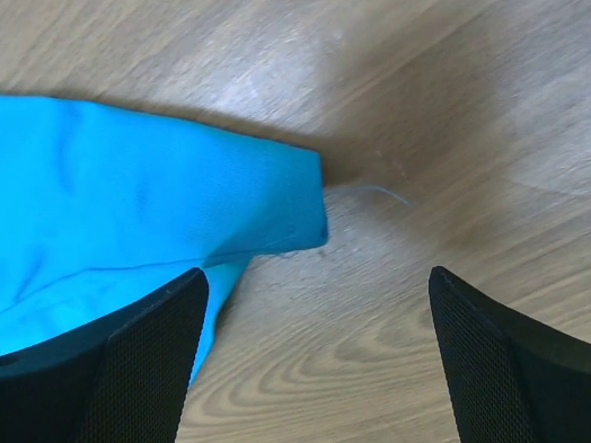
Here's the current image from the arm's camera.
the teal cloth @ x=100, y=202 distance from lens:
18.2 cm
the teal cloth @ x=100, y=202 horizontal side vs hand:
left
